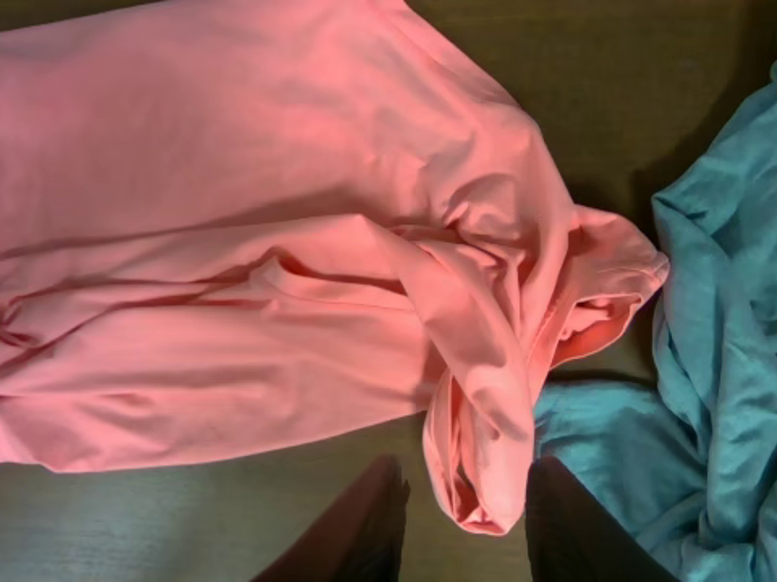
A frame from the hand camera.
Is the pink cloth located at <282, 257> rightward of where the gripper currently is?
No
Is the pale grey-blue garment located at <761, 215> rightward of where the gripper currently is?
Yes
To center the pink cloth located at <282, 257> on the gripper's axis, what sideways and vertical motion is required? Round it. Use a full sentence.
It's 12 cm to the left and 5 cm down in the gripper's frame.
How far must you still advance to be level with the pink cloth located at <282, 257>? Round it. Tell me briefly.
The pink cloth located at <282, 257>: 25 cm.
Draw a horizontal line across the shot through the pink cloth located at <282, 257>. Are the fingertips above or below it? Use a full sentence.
In the shot, the fingertips are below the pink cloth located at <282, 257>.
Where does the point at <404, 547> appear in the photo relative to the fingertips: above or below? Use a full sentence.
The point at <404, 547> appears below the fingertips in the photo.
